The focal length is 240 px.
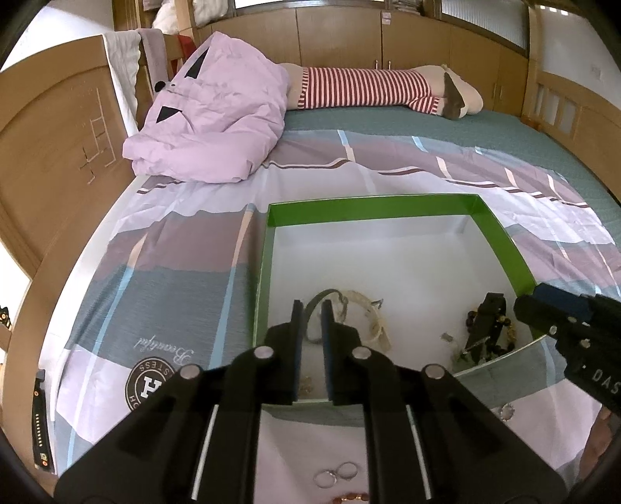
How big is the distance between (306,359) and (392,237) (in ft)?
0.622

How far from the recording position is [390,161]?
451 mm

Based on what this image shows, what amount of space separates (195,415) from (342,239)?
0.270 metres

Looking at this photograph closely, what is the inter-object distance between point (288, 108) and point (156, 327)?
2.610 ft

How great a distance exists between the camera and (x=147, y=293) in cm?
27.2

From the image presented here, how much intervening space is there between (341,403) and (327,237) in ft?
0.806

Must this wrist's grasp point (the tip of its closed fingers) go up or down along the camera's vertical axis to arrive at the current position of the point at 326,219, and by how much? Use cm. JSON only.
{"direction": "up", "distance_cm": 6.7}

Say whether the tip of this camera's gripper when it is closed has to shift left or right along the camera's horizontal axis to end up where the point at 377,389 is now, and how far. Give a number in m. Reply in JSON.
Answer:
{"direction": "right", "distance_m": 0.020}

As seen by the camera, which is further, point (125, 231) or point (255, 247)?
point (125, 231)

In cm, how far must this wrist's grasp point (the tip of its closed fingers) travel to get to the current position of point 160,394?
9.1

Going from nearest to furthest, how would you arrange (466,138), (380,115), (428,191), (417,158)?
1. (428,191)
2. (417,158)
3. (466,138)
4. (380,115)

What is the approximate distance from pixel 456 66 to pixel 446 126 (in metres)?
0.625

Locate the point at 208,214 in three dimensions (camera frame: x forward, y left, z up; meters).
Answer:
(0.375, 0.172, 0.054)

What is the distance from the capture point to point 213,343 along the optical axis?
8.92 inches

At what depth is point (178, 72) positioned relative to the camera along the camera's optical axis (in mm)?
448

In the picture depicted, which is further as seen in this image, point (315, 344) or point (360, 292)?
point (360, 292)

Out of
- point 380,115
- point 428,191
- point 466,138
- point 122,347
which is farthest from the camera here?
point 380,115

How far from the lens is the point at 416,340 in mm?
213

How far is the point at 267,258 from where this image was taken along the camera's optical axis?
9.28 inches

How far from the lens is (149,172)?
396mm

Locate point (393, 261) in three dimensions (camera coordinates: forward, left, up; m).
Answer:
(0.283, -0.103, -0.018)

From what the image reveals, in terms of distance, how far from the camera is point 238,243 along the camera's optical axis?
320 millimetres

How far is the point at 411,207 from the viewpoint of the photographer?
0.892 ft

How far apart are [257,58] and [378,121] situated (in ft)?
1.371

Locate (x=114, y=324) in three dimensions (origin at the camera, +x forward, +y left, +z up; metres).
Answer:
(0.237, 0.274, -0.109)

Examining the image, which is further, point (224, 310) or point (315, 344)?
point (224, 310)

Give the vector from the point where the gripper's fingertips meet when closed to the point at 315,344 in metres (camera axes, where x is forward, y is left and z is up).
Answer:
(0.092, -0.005, -0.062)
